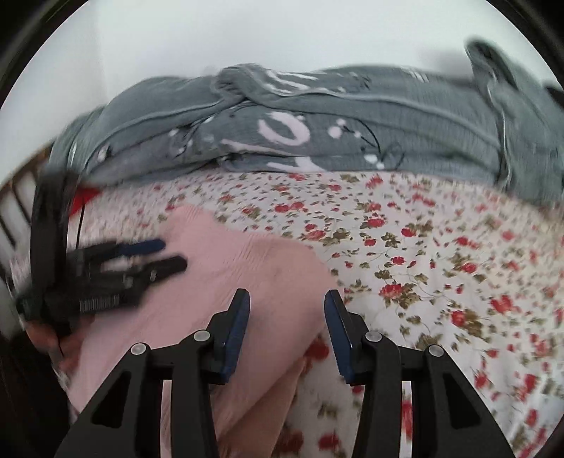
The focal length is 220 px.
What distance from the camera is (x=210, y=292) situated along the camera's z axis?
0.503ft

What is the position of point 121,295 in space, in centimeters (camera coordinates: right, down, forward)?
(-11.7, 3.9, 11.8)

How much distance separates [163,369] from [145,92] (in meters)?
0.660

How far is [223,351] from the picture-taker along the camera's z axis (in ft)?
0.234

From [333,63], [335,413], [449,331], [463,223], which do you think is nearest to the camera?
[335,413]

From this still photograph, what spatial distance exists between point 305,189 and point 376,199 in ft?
0.386

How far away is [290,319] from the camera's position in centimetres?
12.7

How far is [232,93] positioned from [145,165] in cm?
28.5

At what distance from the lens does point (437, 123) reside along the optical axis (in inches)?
10.50

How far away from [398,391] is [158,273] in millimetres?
183

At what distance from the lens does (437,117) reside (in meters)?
0.261

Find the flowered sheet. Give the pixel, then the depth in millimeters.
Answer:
[441,264], 186 millimeters

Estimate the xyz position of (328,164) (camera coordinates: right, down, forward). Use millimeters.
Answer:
(75, -136, 371)

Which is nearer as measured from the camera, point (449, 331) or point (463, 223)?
point (449, 331)

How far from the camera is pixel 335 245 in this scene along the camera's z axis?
0.243 metres

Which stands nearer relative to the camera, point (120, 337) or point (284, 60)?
point (120, 337)

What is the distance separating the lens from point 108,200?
51.1 centimetres

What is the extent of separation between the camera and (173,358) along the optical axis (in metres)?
0.065

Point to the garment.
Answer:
(247,268)
